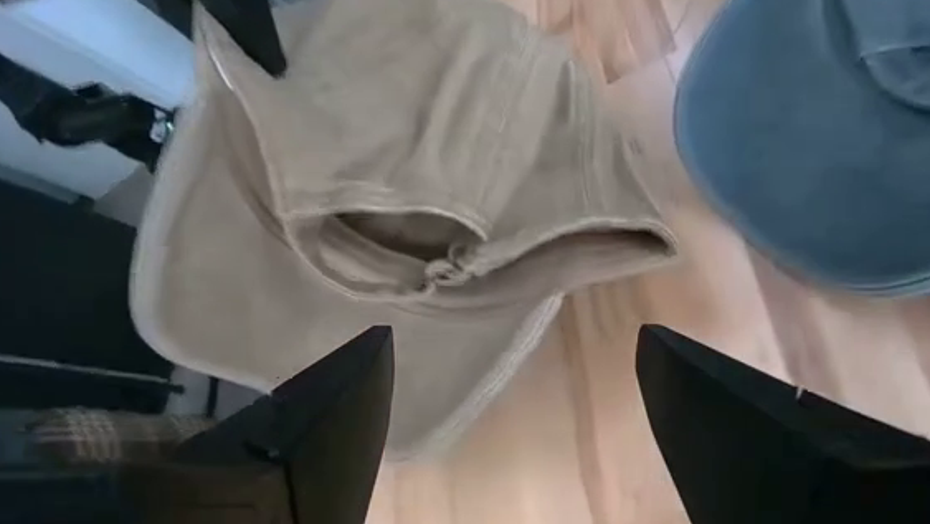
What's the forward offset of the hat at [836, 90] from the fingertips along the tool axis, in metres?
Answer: It's 0.148 metres.
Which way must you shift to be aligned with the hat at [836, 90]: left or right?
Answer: I'm going with right.
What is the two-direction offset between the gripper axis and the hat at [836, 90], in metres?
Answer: Shift 0.149 metres right and 0.041 metres up.
